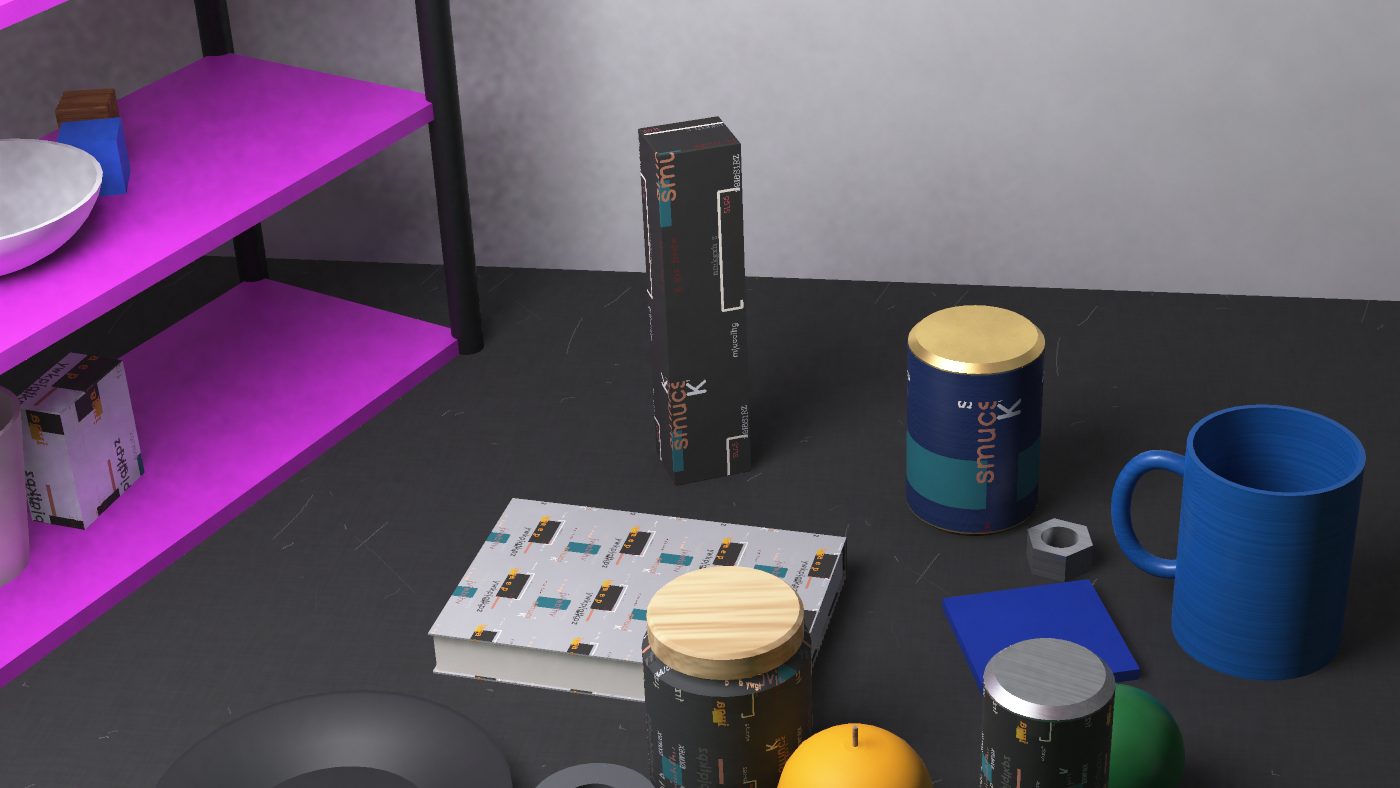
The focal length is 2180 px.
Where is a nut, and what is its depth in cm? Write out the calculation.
Location: (1059, 550)
Opposite edges: (1027, 548), (1091, 551)
Size in the image = sqrt((1091 - 1027)^2 + (551 - 548)^2) = 64 px
True size: about 3.4 cm
Depth = focal length * true size / size in the image = 2180 * 3.4 / 64 = 115.8 cm
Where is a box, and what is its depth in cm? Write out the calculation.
Location: (696, 297)
Opposite edges: (688, 121), (708, 478)
Size in the image = sqrt((708 - 688)^2 + (478 - 121)^2) = 358 px
True size: about 21.3 cm
Depth = focal length * true size / size in the image = 2180 * 21.3 / 358 = 129.7 cm
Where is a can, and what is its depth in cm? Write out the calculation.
Location: (974, 419)
Opposite edges: (969, 535), (978, 305)
Size in the image = sqrt((978 - 969)^2 + (535 - 305)^2) = 230 px
True size: about 12.7 cm
Depth = focal length * true size / size in the image = 2180 * 12.7 / 230 = 120.4 cm
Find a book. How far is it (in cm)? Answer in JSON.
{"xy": [598, 587], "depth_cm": 113.5}
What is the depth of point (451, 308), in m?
1.396
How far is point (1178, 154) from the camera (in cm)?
144.3
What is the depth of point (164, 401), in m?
1.350
